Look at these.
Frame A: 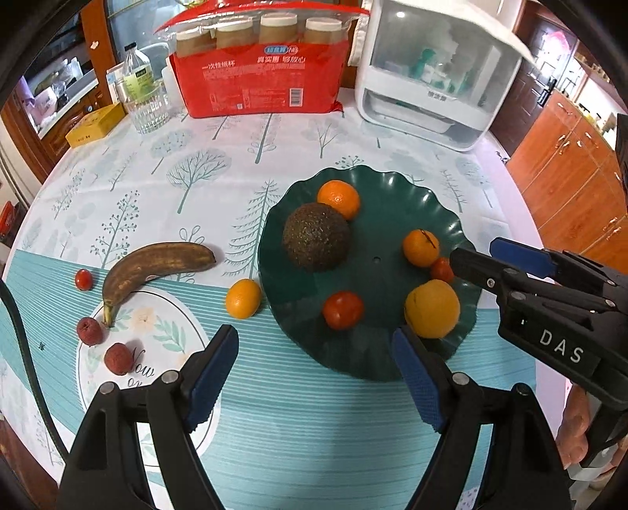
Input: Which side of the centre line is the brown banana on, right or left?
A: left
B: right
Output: A
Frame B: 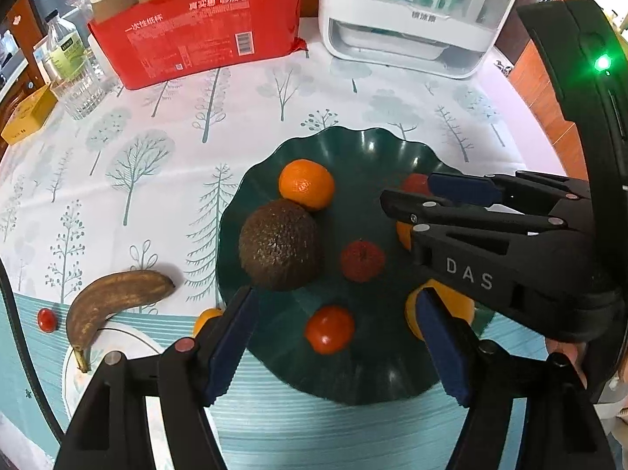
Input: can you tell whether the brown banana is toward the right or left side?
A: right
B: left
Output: B
